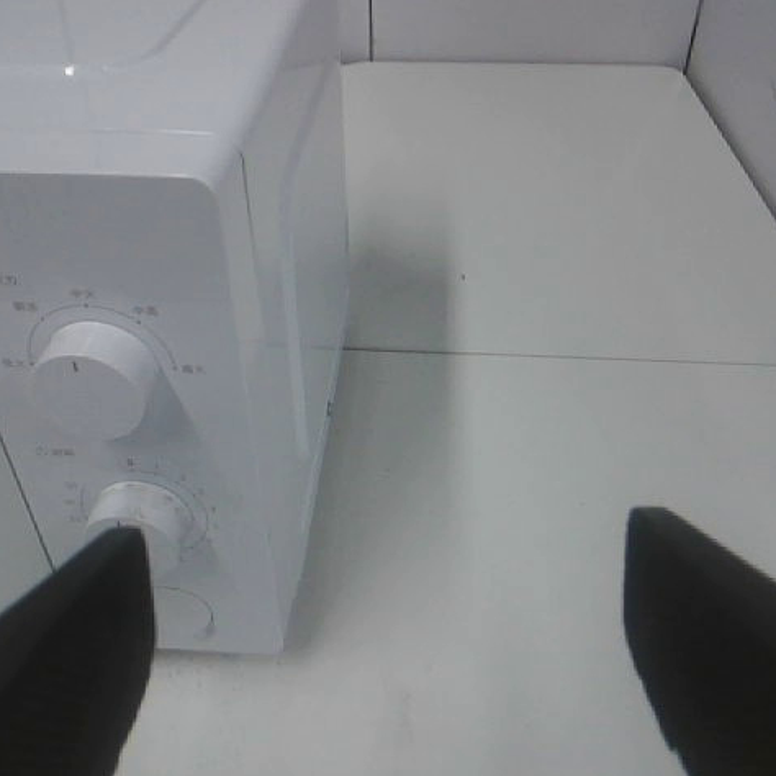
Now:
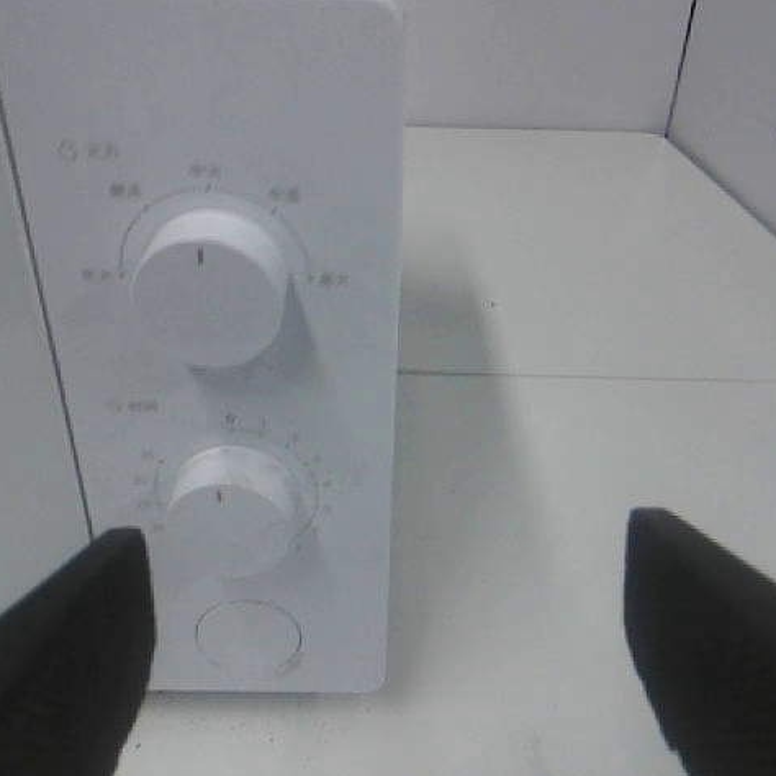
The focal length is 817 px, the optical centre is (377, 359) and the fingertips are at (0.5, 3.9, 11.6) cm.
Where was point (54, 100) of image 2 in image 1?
out of view
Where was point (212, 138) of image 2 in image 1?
[82, 273]
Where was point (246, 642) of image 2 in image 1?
[170, 615]
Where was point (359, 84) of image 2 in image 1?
[188, 236]
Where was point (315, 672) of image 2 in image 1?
[227, 638]
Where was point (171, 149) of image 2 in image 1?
[55, 279]
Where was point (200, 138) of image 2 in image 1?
[74, 273]
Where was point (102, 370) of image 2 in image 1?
[28, 427]
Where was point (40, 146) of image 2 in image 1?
out of view
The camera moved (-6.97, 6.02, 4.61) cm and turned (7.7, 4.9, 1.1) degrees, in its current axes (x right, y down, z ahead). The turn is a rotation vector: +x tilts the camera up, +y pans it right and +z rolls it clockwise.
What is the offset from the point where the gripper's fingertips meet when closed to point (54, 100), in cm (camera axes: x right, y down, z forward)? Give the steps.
In image 1: out of view, so can't triangulate
Depth ≈ 18.4 cm
Right of the camera = (x - centre x) * depth / focal length = (54 - 377) * 18.4 / 817 = -7.3 cm
Down from the camera = (y - centre y) * depth / focal length = (100 - 359) * 18.4 / 817 = -5.8 cm
From the fingertips = (right, down, depth) - fingertips = (-7.3, -5.8, 18.4) - (0.5, 3.9, 11.6) = (-7.8, -9.7, 6.8) cm
Would closing now pinch that exact spot? no
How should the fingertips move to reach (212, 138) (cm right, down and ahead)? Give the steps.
In image 1: (82, 273)
Lens distortion: small
Corrected for the turn = (82, 273) rotated by (-7.7, -4.9, -1.1) degrees = (1, 389)
Shift in y = 389 - 138 = 251 px
Pixels from centre = 389 - 359 = 30 px
Depth = (focal length * move down - pixels from centre * move ahead) / shift = (817 * 6.02 - 30 * 4.61) / 251 = (4918.34 - 138.3) / 251 = 4780.04 / 251 = 19.0 cm
Right of the camera = (x - centre x) * depth / focal length = (212 - 377) * 19.0 / 817 = -3.8 cm
Down from the camera = (y - centre y) * depth / focal length = (138 - 359) * 19.0 / 817 = -5.1 cm
From the fingertips = (right, down, depth) - fingertips = (-3.8, -5.1, 19.0) - (0.5, 3.9, 11.6) = (-4.3, -9.0, 7.4) cm
Would closing now pinch that exact spot? no
